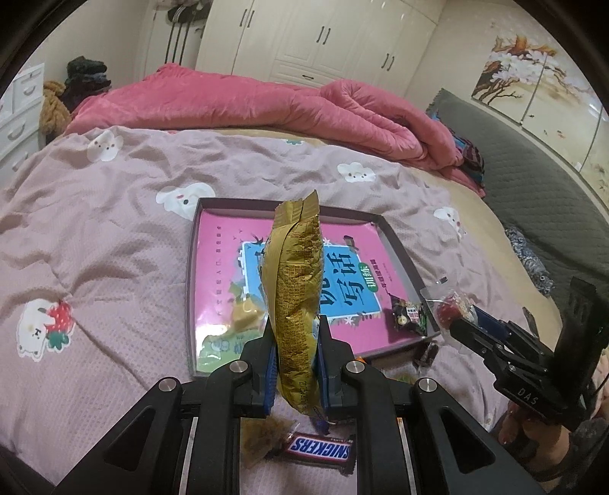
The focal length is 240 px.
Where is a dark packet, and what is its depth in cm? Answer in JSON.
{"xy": [301, 447], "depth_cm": 15.3}
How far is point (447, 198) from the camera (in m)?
0.575
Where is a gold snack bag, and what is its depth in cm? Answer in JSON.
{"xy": [292, 263], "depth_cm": 8.7}
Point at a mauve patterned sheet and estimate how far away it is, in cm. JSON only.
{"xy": [128, 322], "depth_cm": 17.9}
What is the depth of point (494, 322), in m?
0.170
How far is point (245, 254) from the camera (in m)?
0.284
